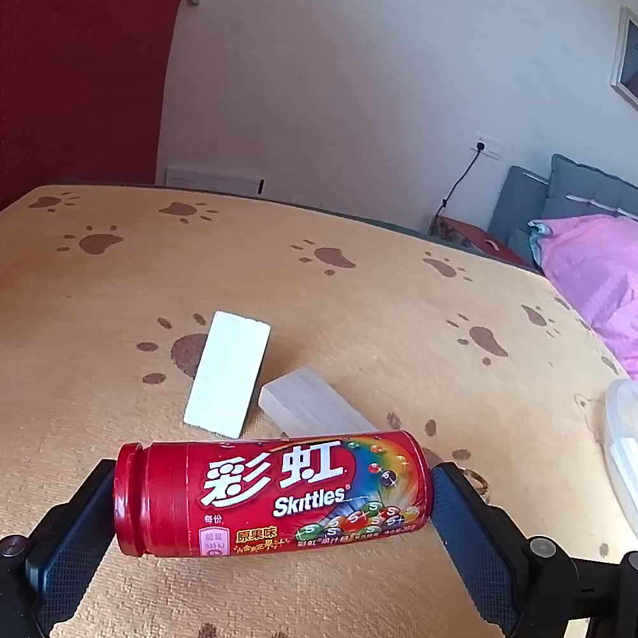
- I need the length of the white block near (234, 348).
[1] 3.9 centimeters
[2] 5.8 centimeters
- 2
- In the real world, how wide is the white block near (234, 348)?
[1] 2.9 centimeters
[2] 10.7 centimeters
[3] 5.6 centimeters
- 1
- How far back from the lens is the white block near (234, 348)?
[1] 33.6 centimeters
[2] 101.8 centimeters
[3] 58.5 centimeters
[4] 19.3 centimeters
- 4
